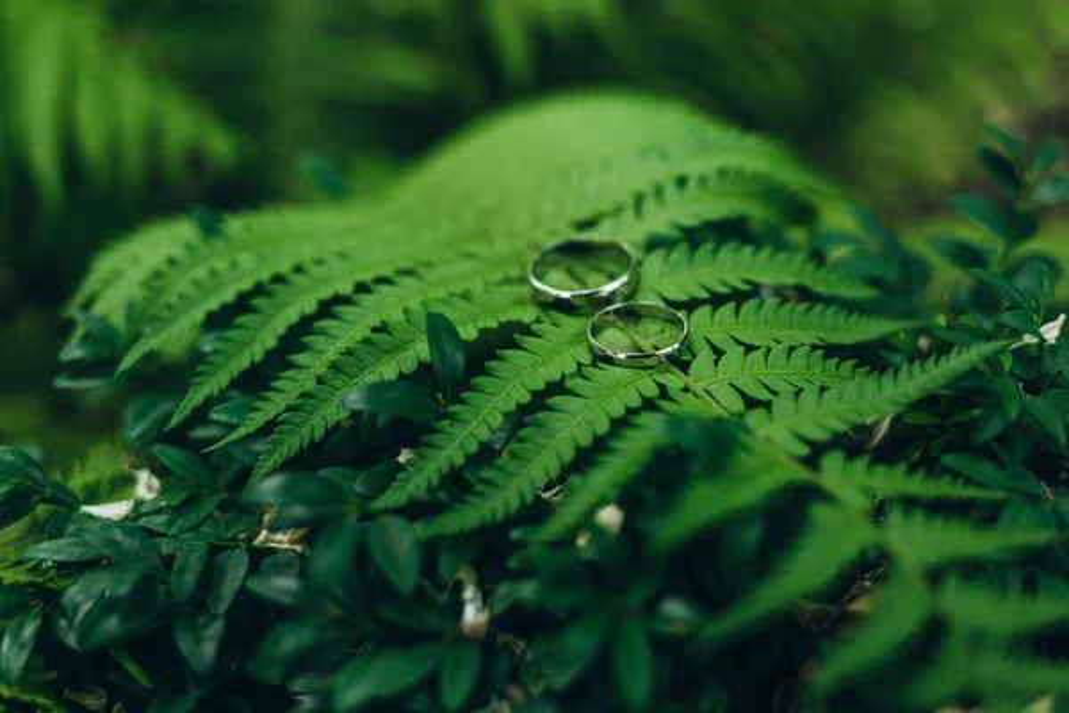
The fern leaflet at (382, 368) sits 9 in from the camera.
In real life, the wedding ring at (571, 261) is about 1 in long.
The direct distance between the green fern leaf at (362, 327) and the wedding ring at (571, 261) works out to 2 in.
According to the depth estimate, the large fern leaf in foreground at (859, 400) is 8 in from the camera.
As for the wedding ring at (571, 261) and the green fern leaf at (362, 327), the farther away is the wedding ring.
